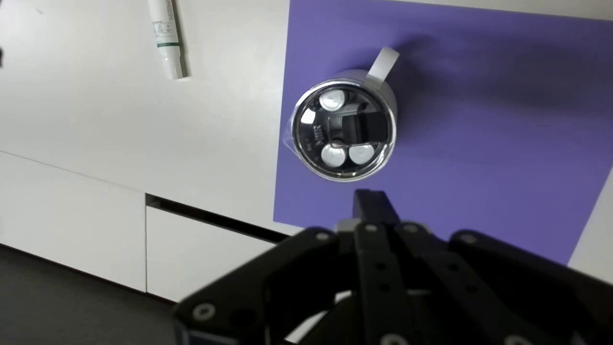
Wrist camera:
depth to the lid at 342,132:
285 millimetres
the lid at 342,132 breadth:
83 millimetres
